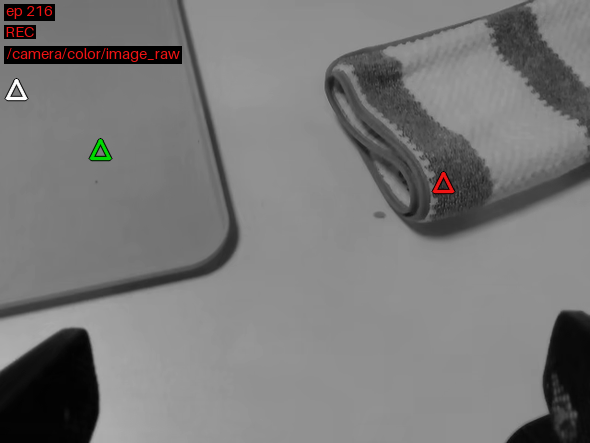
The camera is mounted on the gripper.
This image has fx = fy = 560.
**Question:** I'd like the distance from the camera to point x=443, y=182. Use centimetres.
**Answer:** 35.7

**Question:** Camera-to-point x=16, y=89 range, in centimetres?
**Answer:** 43.5

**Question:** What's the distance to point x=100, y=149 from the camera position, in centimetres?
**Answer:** 41.2

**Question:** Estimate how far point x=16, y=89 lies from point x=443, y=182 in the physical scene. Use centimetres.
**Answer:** 32.9

